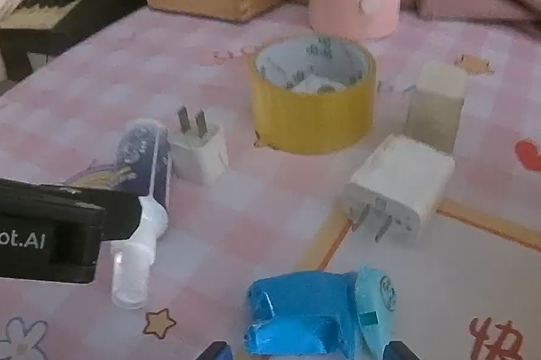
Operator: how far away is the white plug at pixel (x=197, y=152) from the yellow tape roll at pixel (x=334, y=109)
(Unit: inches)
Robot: 3.3 inches
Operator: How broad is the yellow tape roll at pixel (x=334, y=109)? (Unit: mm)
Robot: 76 millimeters
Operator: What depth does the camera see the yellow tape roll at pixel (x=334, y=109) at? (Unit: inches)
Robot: 10.1 inches
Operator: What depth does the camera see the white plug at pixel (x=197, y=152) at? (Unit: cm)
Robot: 24.5 centimeters
